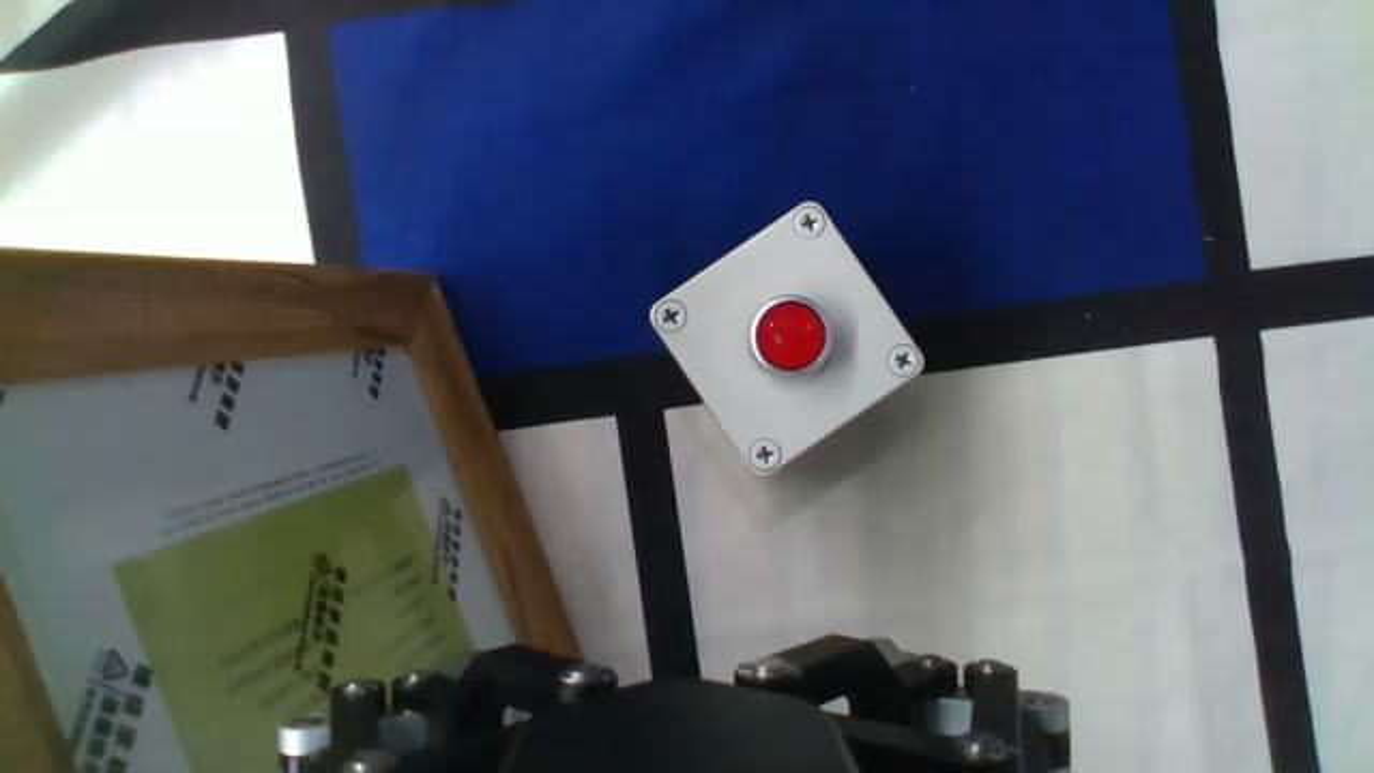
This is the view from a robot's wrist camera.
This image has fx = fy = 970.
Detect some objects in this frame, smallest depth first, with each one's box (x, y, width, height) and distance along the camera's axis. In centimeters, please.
wooden picture frame: [0, 249, 578, 524], 23.2 cm
white box with red button: [651, 204, 272, 271], 33.3 cm

